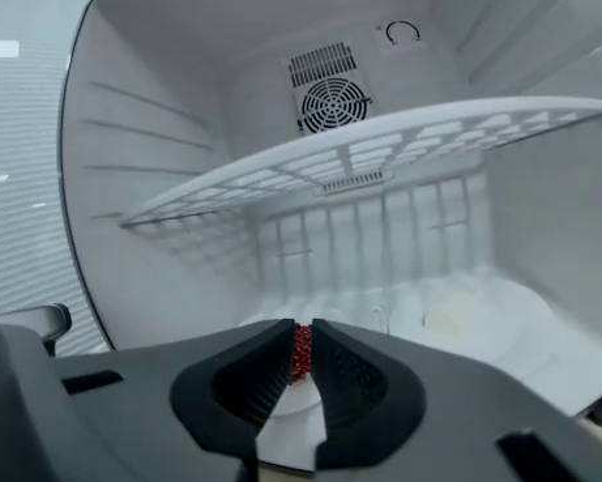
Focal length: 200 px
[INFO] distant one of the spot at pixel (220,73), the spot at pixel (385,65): the spot at pixel (220,73)
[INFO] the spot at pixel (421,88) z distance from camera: 18.0 cm
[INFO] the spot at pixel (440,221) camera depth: 21.8 cm
